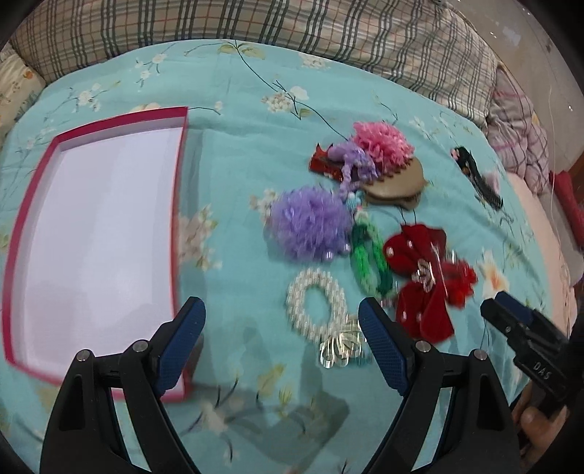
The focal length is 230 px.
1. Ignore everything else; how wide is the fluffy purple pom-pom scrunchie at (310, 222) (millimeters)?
The fluffy purple pom-pom scrunchie at (310, 222) has a width of 84 mm.
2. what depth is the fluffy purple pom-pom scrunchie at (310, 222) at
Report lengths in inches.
From the lens, the fluffy purple pom-pom scrunchie at (310, 222) is about 7.2 in away.
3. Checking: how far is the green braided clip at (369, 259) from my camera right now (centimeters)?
Looking through the camera, the green braided clip at (369, 259) is about 20.5 cm away.
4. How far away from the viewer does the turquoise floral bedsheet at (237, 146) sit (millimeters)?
The turquoise floral bedsheet at (237, 146) appears at a camera distance of 241 mm.
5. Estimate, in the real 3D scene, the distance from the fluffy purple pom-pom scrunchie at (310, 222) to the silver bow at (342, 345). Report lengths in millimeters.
Taking depth into account, the fluffy purple pom-pom scrunchie at (310, 222) and the silver bow at (342, 345) are 106 mm apart.
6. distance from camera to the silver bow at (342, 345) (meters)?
The silver bow at (342, 345) lies at roughly 0.167 m from the camera.
